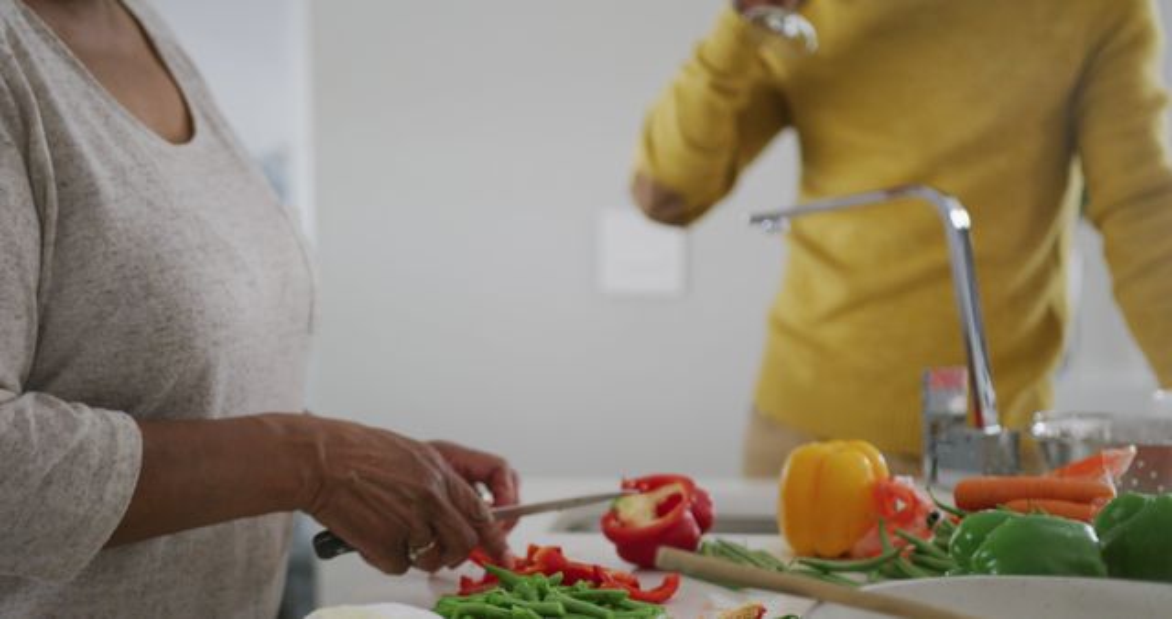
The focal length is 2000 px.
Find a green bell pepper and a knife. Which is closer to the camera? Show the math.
Green bell pepper: at (1026, 546), depth: about 120.3 cm
Knife: at (500, 513), depth: about 155.3 cm
Comparison: 120.3 < 155.3
Answer: green bell pepper
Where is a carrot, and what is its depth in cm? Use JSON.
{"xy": [1026, 489], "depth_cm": 143.8}
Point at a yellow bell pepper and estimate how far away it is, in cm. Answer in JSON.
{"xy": [828, 495], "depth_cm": 156.3}
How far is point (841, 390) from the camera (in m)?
2.042
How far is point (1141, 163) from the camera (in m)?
1.914
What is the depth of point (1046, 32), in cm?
197.5
